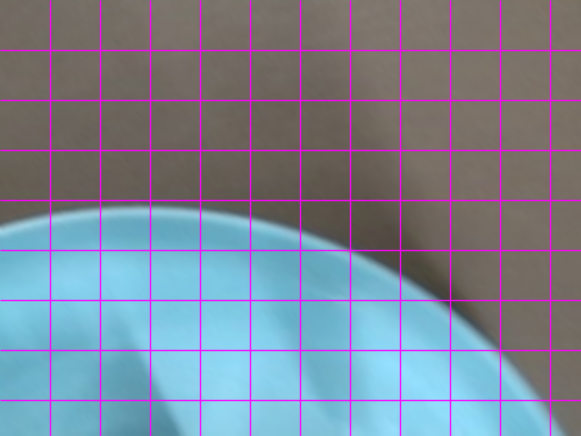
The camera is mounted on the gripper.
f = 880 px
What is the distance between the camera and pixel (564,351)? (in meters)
About 0.188 metres.
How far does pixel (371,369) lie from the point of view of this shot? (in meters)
About 0.179 metres.
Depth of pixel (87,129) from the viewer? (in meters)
About 0.175 metres.
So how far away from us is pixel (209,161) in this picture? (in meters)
About 0.178 metres.
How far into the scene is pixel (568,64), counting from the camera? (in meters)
About 0.181 metres.
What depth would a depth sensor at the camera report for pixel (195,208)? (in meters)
About 0.179 metres.
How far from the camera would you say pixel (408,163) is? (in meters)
About 0.181 metres.
